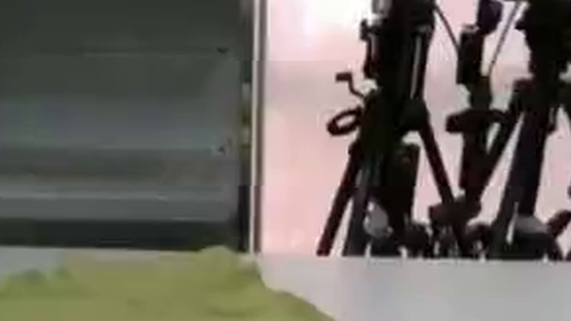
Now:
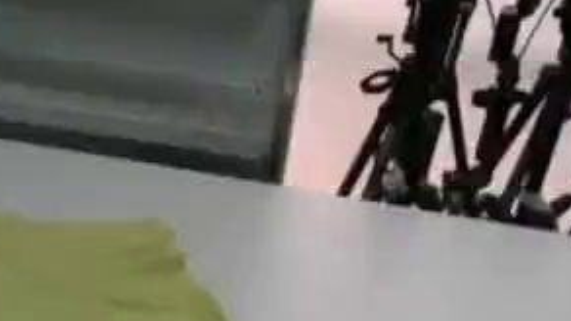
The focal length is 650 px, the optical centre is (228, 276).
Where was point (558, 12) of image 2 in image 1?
[521, 25]
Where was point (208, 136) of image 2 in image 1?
[170, 205]
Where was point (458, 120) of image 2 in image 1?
[435, 150]
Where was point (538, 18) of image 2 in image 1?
[501, 33]
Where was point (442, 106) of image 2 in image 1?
[416, 138]
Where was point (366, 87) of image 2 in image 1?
[333, 129]
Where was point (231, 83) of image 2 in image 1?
[192, 146]
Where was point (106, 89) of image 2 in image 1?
[59, 170]
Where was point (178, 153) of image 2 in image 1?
[147, 226]
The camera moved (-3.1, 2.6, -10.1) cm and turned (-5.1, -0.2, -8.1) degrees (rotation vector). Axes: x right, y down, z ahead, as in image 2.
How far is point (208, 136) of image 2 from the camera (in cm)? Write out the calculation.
Same point in image 1: (170, 205)
Lens distortion: small
With the camera's turn undone = (170, 205) rotated by (5.1, 0.2, 8.1) degrees = (186, 138)
Disparity in x = 186 − 208 = -22 px
Pixels from centre = 186 − 228 = -42 px
Depth = (focal length × move right − pixels from centre × move ahead) / disparity = (650 × (-3.1) − (-42) × (-10.1)) / (-22) = (-2015 − 424.2) / (-22) = -2439.2 / (-22) = 110.9 cm
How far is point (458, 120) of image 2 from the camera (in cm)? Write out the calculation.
Same point in image 1: (435, 150)
Lens distortion: small
With the camera's turn undone = (435, 150) rotated by (5.1, 0.2, 8.1) degrees = (462, 120)
Disparity in x = 462 − 458 = 4 px, too small to triangulate
Depth ≈ 121.6 cm
